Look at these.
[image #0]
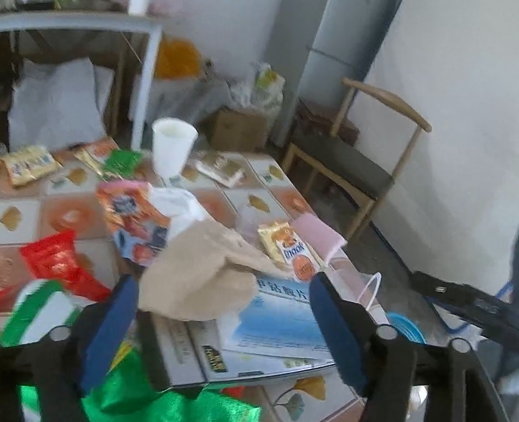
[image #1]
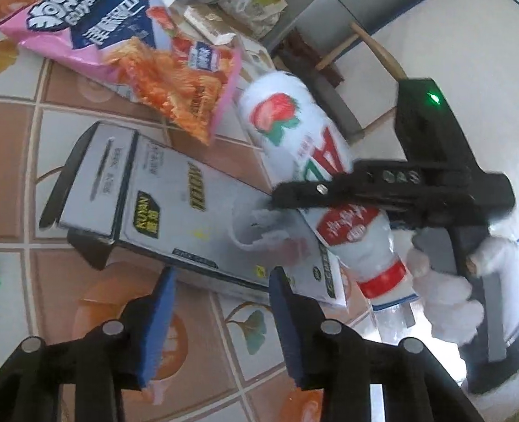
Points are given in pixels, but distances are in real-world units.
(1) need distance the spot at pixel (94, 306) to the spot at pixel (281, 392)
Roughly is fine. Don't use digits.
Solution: One hundred thirty millimetres.
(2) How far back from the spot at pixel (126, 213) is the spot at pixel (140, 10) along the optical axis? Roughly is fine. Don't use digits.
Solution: Seventy-three millimetres.
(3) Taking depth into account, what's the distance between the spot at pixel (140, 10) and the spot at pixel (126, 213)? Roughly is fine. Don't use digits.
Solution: Two hundred four millimetres.
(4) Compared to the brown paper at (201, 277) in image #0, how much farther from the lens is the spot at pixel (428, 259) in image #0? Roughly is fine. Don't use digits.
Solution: One thousand fifty-six millimetres.
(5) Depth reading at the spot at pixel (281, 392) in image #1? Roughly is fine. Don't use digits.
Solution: One hundred fifty-nine millimetres.
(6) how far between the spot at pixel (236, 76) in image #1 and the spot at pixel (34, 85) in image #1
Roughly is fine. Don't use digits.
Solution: One hundred seventy-eight millimetres.
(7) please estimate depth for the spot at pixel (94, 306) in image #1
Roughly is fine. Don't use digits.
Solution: One hundred twelve millimetres.
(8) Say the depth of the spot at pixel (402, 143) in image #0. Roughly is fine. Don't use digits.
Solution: One thousand four hundred ten millimetres.
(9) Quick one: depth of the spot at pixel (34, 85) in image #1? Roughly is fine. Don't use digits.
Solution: One hundred thirty-three millimetres.
